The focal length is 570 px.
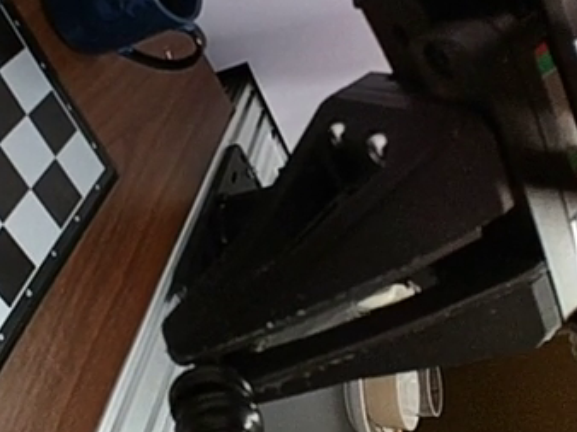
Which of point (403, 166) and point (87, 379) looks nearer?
point (403, 166)

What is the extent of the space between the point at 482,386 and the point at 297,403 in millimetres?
2473

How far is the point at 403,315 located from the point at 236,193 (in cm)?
40.3

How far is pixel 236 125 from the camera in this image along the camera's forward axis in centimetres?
61.0

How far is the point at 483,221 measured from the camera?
10.5 cm

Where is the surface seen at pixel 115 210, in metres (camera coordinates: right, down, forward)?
(-0.122, -0.003, 0.392)

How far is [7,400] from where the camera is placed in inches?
10.65

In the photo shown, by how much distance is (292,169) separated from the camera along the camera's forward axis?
0.468ft

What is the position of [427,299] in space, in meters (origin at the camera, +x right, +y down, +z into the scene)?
(0.029, 0.017, 0.117)

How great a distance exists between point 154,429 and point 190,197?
8.01 inches

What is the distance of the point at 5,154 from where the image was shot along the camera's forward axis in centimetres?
28.5

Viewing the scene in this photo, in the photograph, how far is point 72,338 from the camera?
0.328m

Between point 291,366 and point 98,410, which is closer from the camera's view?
point 291,366

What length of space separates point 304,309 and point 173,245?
0.357 metres

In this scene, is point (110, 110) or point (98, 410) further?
point (110, 110)

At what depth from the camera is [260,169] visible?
63.6 centimetres

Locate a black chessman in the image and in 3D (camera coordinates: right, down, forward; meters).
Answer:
(215, 431), at (-0.013, 0.040, 0.101)

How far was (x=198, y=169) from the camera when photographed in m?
0.516
